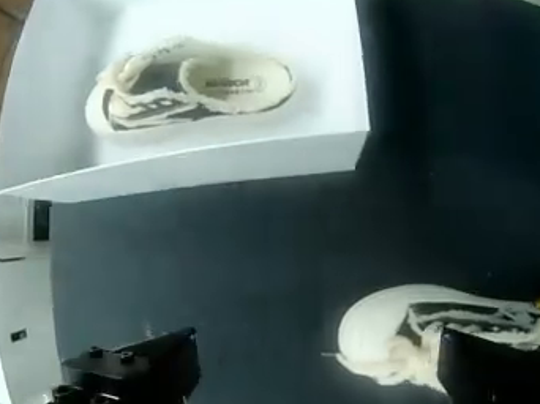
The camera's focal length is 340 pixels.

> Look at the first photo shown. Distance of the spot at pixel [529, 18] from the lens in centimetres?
31.7 cm.
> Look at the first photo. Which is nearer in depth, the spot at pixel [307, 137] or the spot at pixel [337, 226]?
The spot at pixel [307, 137].
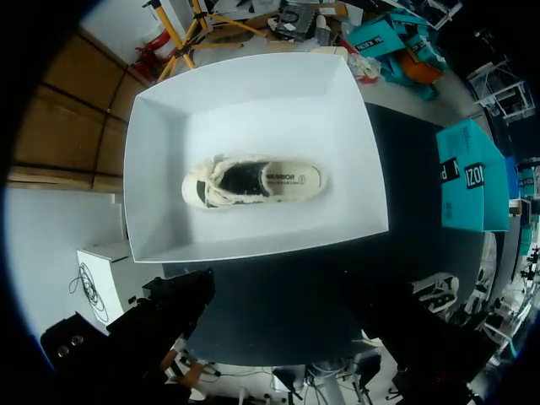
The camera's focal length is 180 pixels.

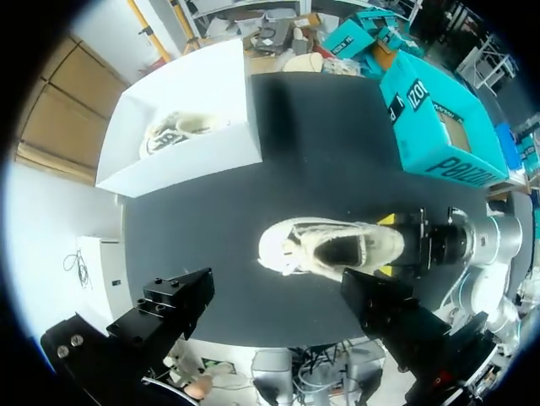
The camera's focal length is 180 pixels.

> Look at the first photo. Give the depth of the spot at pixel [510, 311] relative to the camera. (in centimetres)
25.5 cm.
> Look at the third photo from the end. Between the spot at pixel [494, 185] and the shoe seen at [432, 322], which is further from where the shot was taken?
The spot at pixel [494, 185].
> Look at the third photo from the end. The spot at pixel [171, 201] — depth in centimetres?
37.5 cm.
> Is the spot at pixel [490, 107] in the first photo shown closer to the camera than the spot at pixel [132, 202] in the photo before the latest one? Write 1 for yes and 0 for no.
0
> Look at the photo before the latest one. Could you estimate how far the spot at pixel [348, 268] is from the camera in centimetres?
34.7 cm.
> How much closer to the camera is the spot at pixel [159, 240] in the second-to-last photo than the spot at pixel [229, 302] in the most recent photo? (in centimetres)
4.3 cm.
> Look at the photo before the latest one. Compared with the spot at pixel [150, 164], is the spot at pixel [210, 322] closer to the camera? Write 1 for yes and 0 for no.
0
